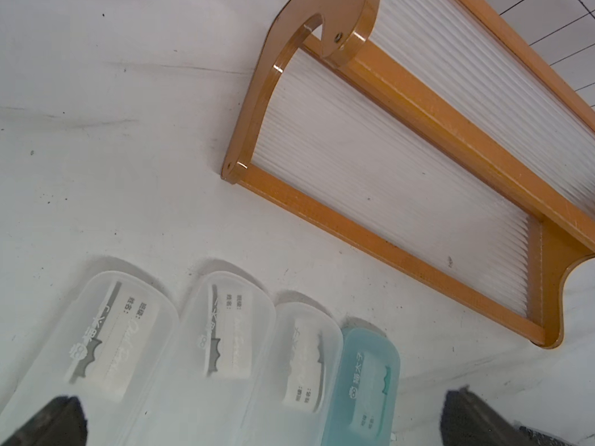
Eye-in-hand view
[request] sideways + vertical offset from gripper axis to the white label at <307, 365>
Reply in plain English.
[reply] It's 0.055 meters right and 0.200 meters down in the gripper's frame.
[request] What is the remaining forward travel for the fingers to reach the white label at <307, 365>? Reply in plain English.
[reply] 0.181 meters from the fingertips.
